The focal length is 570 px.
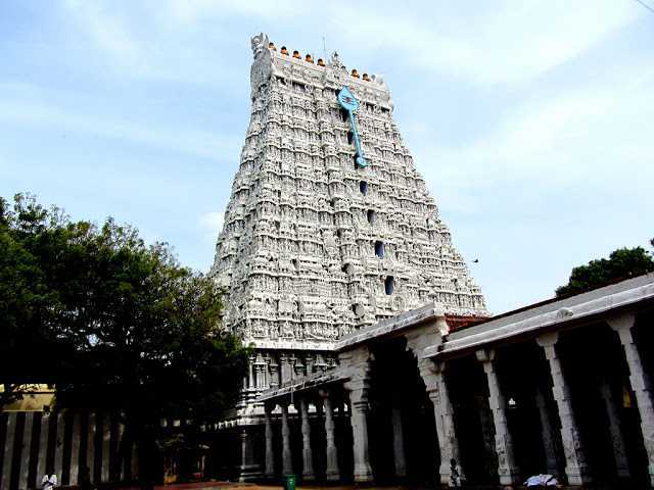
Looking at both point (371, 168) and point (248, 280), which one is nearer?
point (248, 280)

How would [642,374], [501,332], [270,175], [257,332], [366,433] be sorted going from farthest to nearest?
[270,175] → [257,332] → [366,433] → [501,332] → [642,374]

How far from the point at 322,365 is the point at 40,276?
2365 centimetres

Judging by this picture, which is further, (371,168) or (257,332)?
(371,168)

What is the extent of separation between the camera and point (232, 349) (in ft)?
118

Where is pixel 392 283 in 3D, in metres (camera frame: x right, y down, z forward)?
(6.19, 3.60, 53.69)

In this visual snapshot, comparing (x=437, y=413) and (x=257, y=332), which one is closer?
(x=437, y=413)

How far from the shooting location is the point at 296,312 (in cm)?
4656

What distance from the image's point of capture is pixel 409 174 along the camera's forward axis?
6241cm

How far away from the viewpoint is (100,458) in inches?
1452

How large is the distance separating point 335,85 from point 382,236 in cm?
1848

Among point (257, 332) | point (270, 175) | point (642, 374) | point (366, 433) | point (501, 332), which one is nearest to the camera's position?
point (642, 374)

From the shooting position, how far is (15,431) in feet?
112

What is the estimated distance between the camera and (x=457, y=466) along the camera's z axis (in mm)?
20781

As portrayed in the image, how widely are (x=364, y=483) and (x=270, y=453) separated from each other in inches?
512

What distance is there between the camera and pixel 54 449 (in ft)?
116

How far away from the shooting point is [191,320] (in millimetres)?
33188

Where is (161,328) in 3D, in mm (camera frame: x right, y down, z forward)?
(-9266, 4676, 32094)

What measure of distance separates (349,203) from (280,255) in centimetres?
1009

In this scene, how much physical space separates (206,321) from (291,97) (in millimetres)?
31592

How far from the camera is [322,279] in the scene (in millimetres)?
49906

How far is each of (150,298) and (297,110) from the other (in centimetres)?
3197

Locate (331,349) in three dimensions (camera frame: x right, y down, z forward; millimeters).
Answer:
(371, 8452, 46125)
